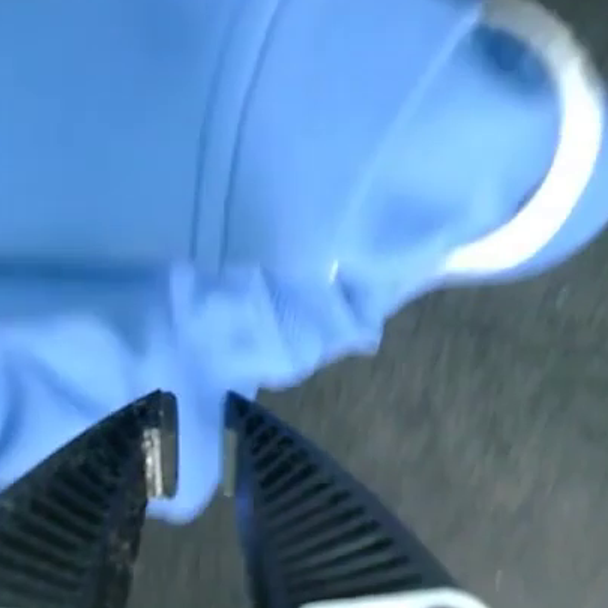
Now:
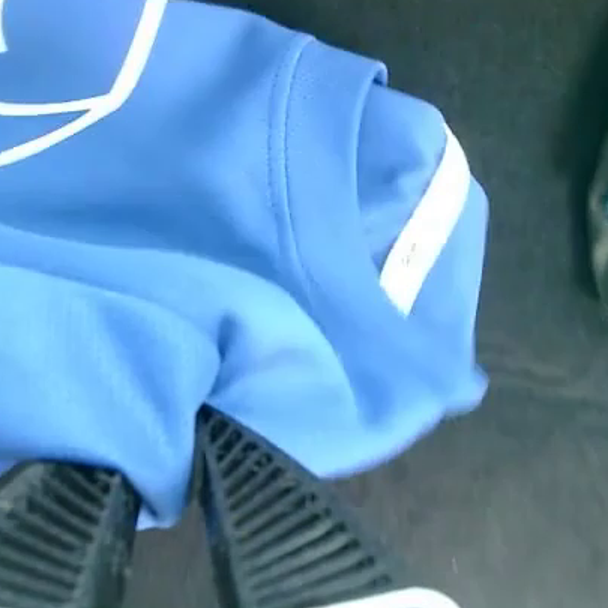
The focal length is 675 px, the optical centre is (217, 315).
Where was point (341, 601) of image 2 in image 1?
on the gripper
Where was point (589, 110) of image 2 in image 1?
out of view
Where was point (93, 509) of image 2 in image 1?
on the gripper
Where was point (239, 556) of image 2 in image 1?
on the gripper
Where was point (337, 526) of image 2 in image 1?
on the gripper
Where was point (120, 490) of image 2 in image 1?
on the gripper
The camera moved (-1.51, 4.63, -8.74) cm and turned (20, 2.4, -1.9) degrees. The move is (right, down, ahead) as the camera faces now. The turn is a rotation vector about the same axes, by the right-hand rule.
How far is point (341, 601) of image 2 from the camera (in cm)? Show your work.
Match in image 1: it moves with the camera, so can't triangulate
Depth ≈ 8.3 cm
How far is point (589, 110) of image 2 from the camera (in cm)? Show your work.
Match in image 1: out of view, so can't triangulate
Depth ≈ 23.8 cm
